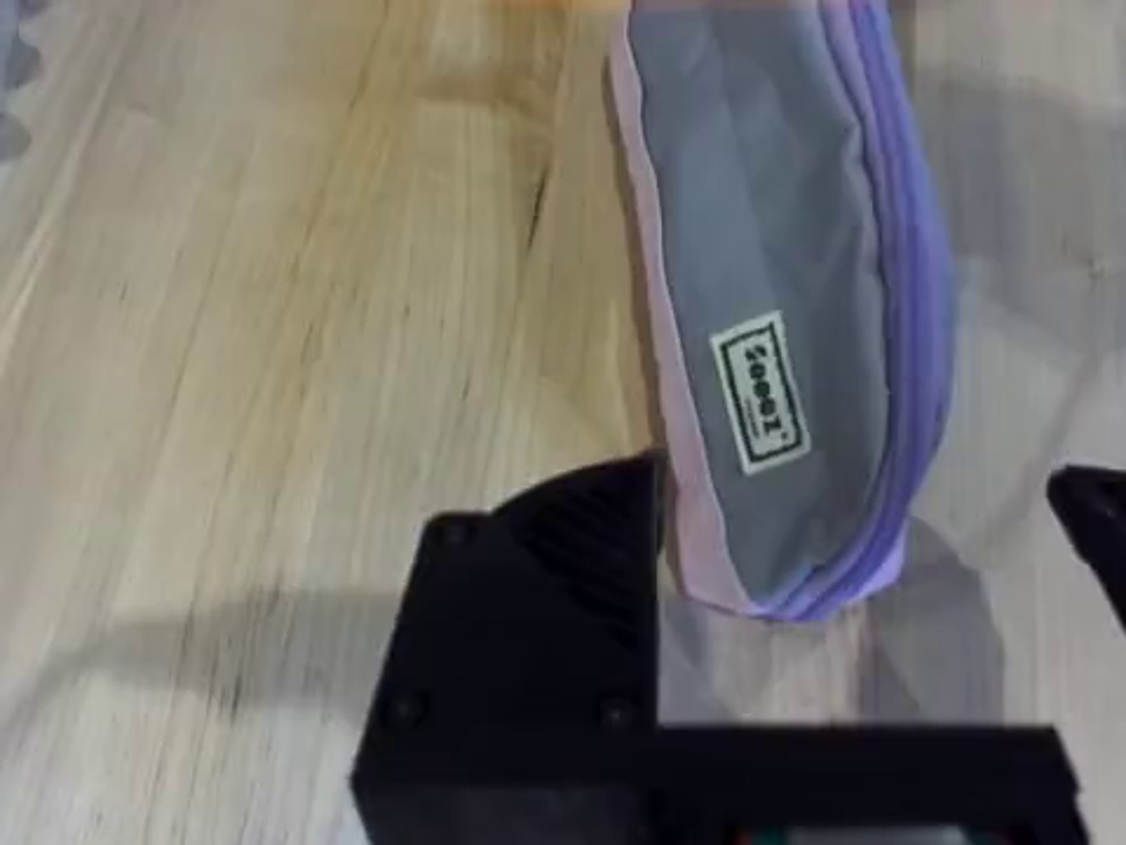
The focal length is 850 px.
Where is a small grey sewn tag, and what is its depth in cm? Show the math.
Pixel: (761, 397)
Opposite edges: (745, 323), (778, 462)
Size in the image = √((778 − 745)² + (462 − 323)²) = 143 px
Actual size ≈ 3.8 cm
Depth = focal length × actual size ÷ size in the image = 850 × 3.8 ÷ 143 = 22.6 cm
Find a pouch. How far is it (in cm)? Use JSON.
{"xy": [794, 238], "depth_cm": 22.2}
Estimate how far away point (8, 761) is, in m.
0.215
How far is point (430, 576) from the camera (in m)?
0.146
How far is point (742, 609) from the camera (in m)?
0.230
